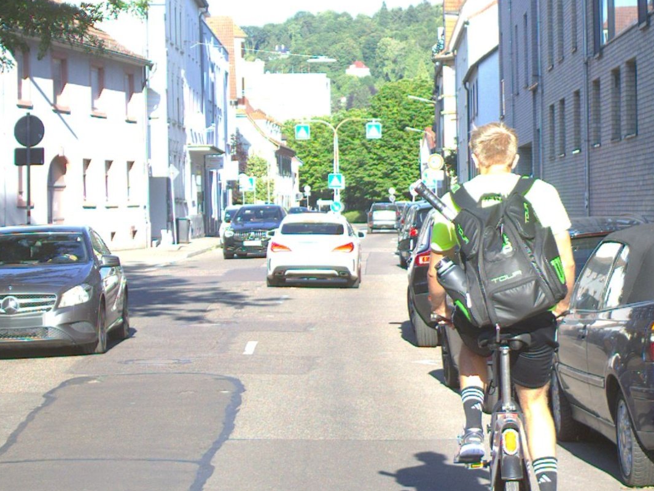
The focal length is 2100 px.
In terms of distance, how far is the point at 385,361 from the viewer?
70.5 feet

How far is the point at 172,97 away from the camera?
78168 millimetres

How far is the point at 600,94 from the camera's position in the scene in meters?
41.1

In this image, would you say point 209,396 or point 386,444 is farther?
point 209,396

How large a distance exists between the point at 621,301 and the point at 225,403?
518cm

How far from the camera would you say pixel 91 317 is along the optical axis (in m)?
22.6

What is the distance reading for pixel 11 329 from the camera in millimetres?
22607

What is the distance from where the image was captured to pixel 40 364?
21289mm

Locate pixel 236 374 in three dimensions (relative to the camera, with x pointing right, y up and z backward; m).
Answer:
(-0.84, -1.19, -19.44)

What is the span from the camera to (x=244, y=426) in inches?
586

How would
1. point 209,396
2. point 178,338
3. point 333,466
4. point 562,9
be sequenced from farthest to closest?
point 562,9, point 178,338, point 209,396, point 333,466

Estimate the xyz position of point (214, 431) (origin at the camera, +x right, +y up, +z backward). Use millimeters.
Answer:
(-780, -1281, -14618)

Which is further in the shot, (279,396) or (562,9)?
(562,9)

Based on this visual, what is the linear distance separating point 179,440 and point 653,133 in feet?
70.8

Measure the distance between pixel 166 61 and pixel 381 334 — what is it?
5343 centimetres

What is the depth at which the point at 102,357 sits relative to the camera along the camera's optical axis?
22.2 metres

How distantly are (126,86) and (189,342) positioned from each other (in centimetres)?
4798

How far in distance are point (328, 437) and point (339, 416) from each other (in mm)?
1357

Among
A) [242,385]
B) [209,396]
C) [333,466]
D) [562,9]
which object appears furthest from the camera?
[562,9]

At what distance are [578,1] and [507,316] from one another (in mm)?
40693

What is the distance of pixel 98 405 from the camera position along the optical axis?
16.8 m

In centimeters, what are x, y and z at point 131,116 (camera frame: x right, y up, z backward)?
(-673, 440, -7222)

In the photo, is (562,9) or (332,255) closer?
(332,255)
